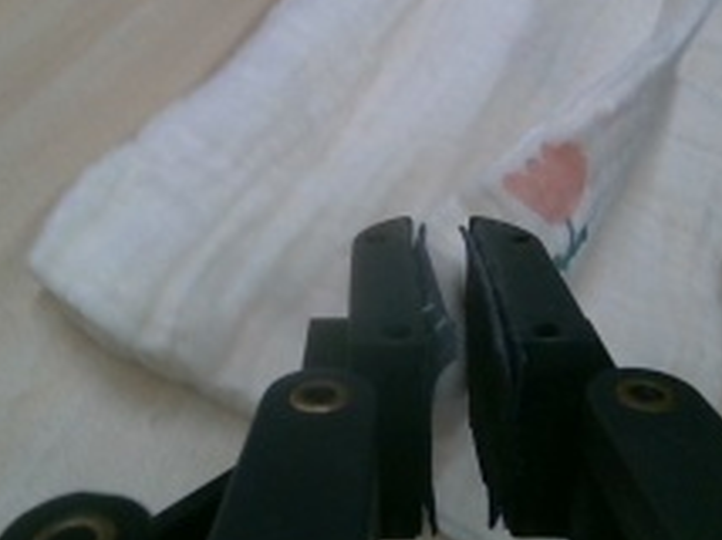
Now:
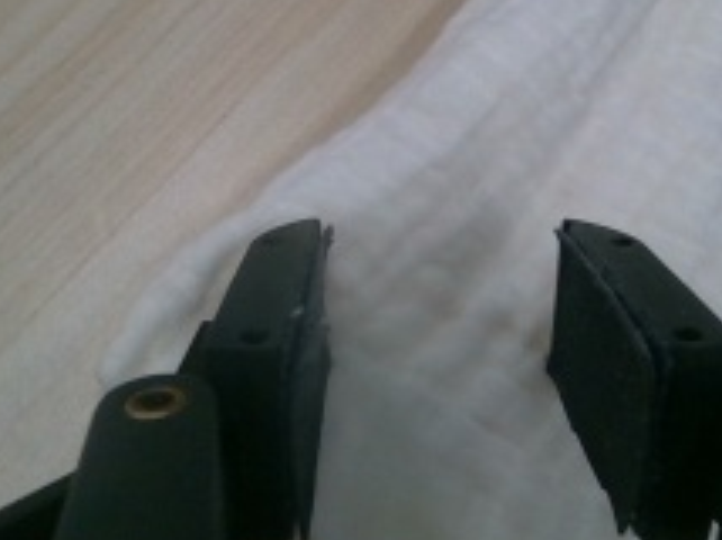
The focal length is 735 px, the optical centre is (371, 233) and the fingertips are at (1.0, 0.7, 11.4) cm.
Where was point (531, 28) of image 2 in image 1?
[329, 7]
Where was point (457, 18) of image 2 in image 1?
[277, 9]
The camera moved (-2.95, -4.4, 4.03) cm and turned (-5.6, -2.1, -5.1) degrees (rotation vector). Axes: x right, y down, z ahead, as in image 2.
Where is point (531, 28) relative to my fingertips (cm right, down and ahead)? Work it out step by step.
Same point in image 1: (329, 7)
Lens distortion: small
Without the rotation = (329, 7) rotated by (5.6, 2.1, 5.1) degrees = (379, -76)
Shift in x = 379 - 531 = -152 px
Pixels from centre = 379 - 371 = 8 px
Depth = (focal length * move right - pixels from centre * move ahead) / shift = (735 * (-2.95) - 8 * 4.03) / (-152) = (-2168.25 - 32.24) / (-152) = -2200.49 / (-152) = 14.5 cm
Right of the camera = (x - centre x) * depth / focal length = (531 - 371) * 14.5 / 735 = 3.2 cm
Down from the camera = (y - centre y) * depth / focal length = (28 - 233) * 14.5 / 735 = -4.0 cm
From the fingertips = (right, down, depth) - fingertips = (3.2, -4.0, 14.5) - (1.0, 0.7, 11.4) = (2.2, -4.7, 3.1) cm
Between the fingers? no
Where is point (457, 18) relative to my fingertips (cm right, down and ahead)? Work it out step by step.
Same point in image 1: (277, 9)
Lens distortion: small
Without the rotation = (277, 9) rotated by (5.6, 2.1, 5.1) degrees = (326, -78)
Shift in x = 326 - 457 = -131 px
Pixels from centre = 326 - 371 = -45 px
Depth = (focal length * move right - pixels from centre * move ahead) / shift = (735 * (-2.95) - (-45) * 4.03) / (-131) = (-2168.25 - (-181.35)) / (-131) = -1986.9 / (-131) = 15.2 cm
Right of the camera = (x - centre x) * depth / focal length = (457 - 371) * 15.2 / 735 = 1.8 cm
Down from the camera = (y - centre y) * depth / focal length = (18 - 233) * 15.2 / 735 = -4.4 cm
From the fingertips = (right, down, depth) - fingertips = (1.8, -4.4, 15.2) - (1.0, 0.7, 11.4) = (0.8, -5.1, 3.8) cm
Between the fingers? no
